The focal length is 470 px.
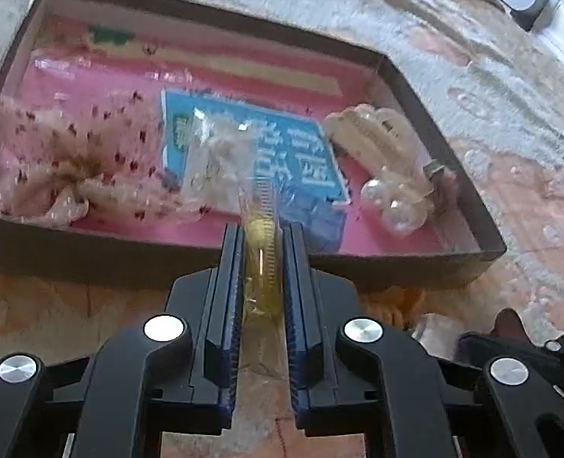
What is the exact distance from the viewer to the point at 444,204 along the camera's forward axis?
0.32 meters

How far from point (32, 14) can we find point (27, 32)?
0.02 m

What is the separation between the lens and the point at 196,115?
0.889 ft

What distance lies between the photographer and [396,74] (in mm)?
388

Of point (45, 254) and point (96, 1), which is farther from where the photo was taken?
point (96, 1)

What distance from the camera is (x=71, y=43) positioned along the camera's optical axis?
28.9 centimetres

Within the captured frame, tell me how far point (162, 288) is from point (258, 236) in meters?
0.10

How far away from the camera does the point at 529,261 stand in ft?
1.14

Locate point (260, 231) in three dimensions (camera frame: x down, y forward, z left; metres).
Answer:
(0.001, 0.123, 0.005)

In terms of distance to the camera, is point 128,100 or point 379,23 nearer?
point 128,100

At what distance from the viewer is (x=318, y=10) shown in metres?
0.51

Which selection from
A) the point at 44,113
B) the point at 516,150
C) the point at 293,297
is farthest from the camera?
the point at 516,150

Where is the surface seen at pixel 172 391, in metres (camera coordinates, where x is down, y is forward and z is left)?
(0.028, 0.075, 0.018)

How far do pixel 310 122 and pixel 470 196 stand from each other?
0.424ft

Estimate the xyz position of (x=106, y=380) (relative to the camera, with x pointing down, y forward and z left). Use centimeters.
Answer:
(2.5, 6.9, 2.7)

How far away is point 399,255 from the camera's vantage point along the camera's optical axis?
23.4cm

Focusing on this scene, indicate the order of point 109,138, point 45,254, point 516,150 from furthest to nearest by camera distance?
point 516,150
point 109,138
point 45,254

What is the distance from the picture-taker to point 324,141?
334mm

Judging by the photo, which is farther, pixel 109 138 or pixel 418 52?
pixel 418 52

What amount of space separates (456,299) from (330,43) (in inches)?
9.33

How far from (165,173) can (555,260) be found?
1.065 ft

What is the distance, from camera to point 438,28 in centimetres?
62.8

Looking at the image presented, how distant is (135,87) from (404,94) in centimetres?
22.3
